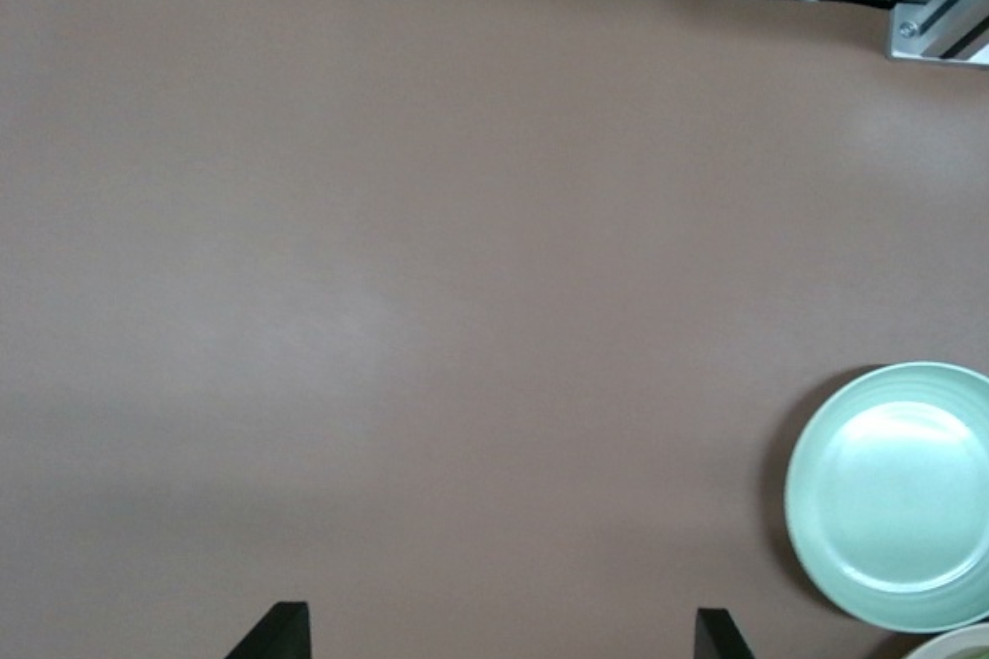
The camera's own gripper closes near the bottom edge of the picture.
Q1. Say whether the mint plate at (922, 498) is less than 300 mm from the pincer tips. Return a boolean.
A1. False

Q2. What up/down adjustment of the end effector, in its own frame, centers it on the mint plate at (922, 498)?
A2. 46 mm down

